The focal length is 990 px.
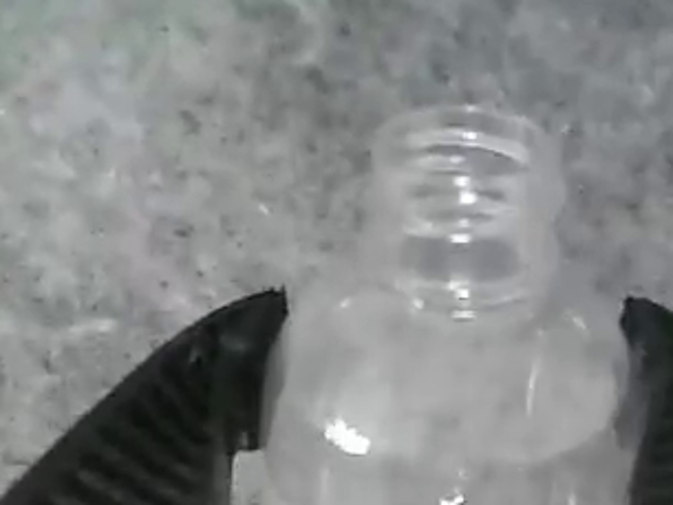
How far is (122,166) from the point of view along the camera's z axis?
13.5 cm

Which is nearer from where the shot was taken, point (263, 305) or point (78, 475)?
point (78, 475)

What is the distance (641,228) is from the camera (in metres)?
0.133

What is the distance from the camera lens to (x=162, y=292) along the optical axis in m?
0.143

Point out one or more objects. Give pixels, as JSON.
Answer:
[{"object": "open bottle", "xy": [460, 409]}]

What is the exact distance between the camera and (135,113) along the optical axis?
13.2cm

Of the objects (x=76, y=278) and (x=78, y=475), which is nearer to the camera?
(x=78, y=475)

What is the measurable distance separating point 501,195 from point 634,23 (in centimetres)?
2.8

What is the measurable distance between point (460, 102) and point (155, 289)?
1.98 inches

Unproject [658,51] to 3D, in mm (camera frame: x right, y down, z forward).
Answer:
(41, -26, 123)

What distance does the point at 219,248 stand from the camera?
5.49 inches

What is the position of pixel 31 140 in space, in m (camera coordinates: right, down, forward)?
(-0.040, -0.015, 0.135)

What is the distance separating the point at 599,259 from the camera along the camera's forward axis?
135mm

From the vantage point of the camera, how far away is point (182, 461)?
10.4cm

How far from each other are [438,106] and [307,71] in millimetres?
18

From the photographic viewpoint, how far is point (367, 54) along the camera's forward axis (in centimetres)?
12.6

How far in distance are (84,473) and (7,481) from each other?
64mm

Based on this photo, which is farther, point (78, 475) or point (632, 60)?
point (632, 60)
